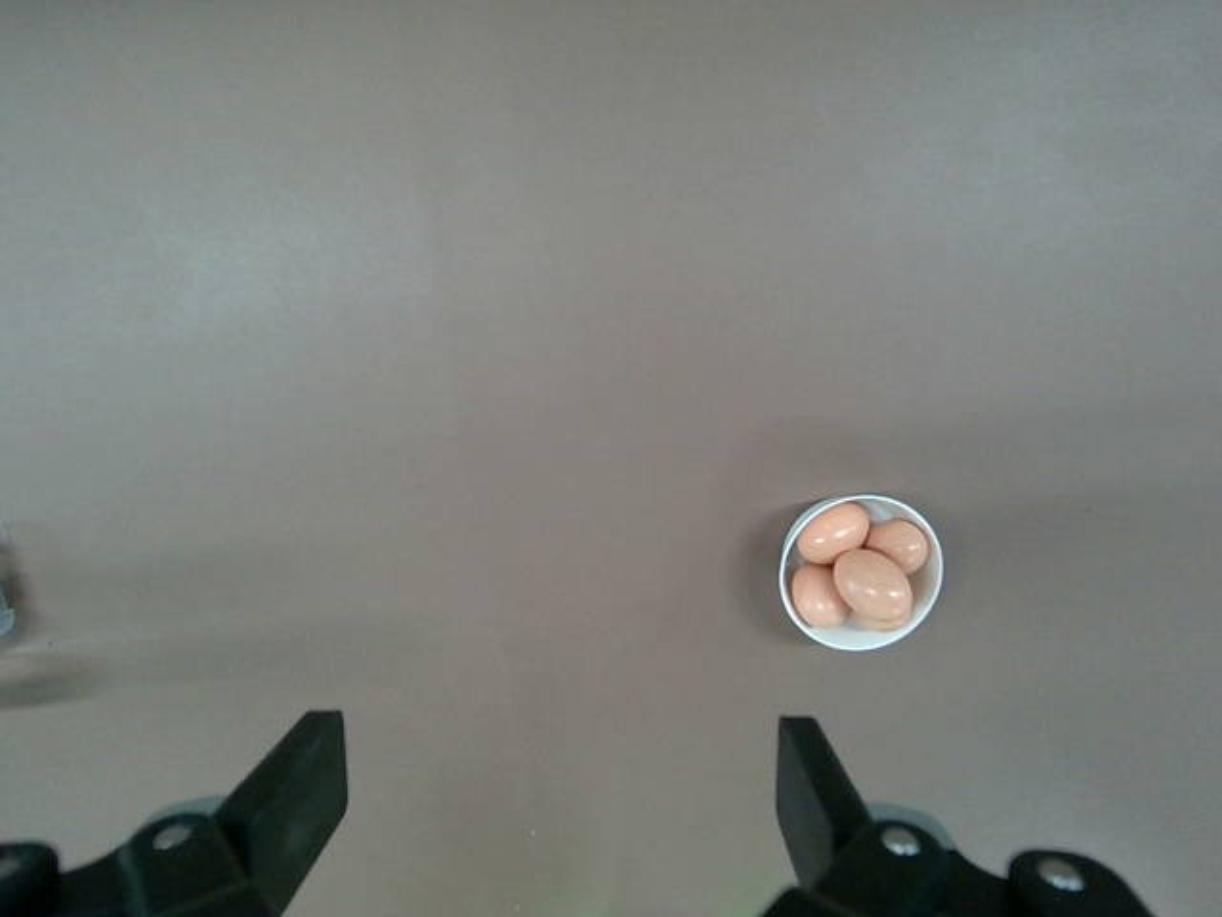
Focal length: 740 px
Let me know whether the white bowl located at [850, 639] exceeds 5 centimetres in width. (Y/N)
Y
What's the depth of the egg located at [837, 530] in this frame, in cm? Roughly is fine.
52 centimetres
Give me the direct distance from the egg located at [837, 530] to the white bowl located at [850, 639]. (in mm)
85 millimetres
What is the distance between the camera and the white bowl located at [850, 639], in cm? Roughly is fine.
54 centimetres
